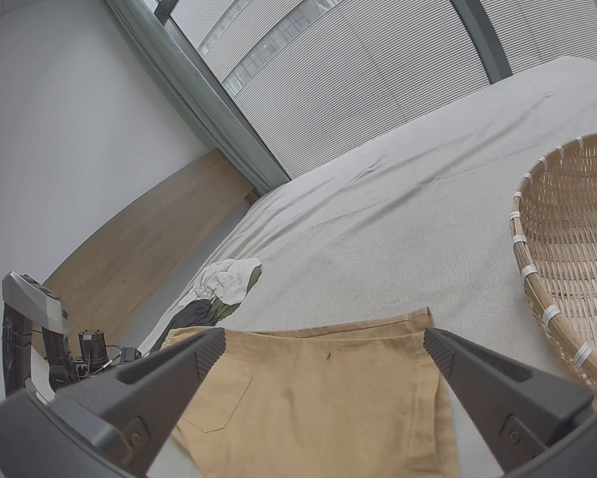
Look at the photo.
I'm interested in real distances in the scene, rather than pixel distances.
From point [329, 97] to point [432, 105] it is 21.9 in.
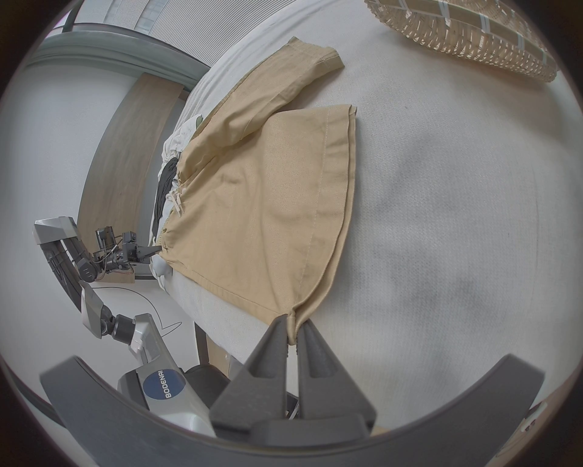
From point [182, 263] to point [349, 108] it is 14.5 in.
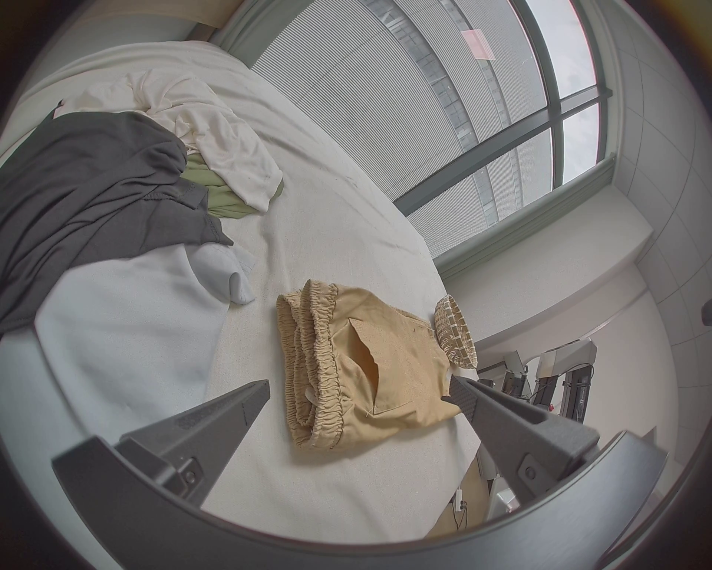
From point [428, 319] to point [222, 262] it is 23.6 in.
